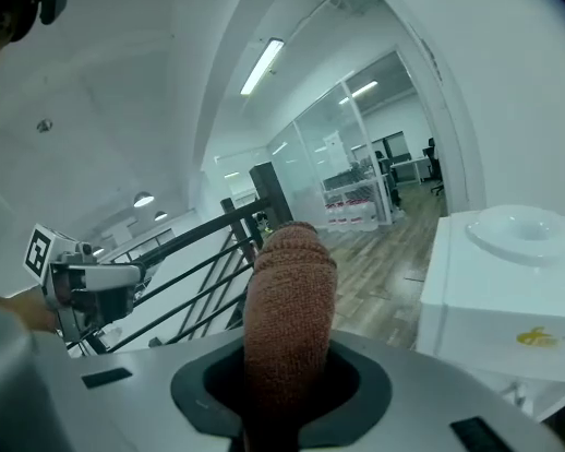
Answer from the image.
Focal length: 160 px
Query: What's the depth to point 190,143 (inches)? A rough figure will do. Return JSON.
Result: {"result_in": 87}
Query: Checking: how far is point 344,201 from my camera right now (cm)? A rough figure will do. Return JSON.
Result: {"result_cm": 292}
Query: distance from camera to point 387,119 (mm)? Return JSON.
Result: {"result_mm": 4270}
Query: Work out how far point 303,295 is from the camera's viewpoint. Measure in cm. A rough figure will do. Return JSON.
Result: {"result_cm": 7}
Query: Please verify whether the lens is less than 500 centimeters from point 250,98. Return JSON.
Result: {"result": true}
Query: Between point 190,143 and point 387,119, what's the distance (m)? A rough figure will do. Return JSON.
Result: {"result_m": 5.50}
